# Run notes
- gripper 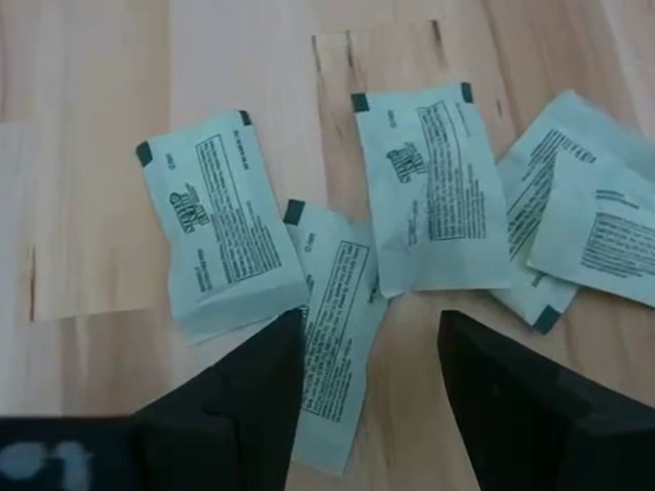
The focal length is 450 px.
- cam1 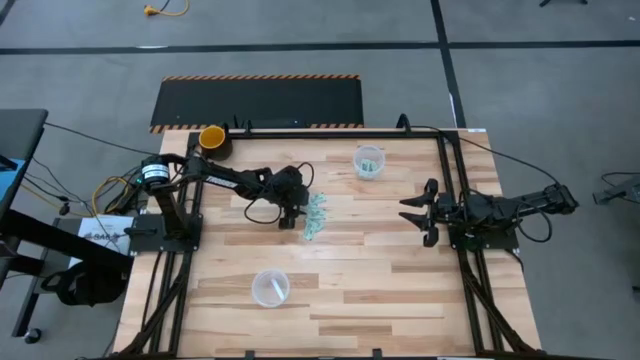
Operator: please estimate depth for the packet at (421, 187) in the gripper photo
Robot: 115 millimetres
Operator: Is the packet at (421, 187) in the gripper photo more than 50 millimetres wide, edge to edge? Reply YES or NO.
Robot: NO
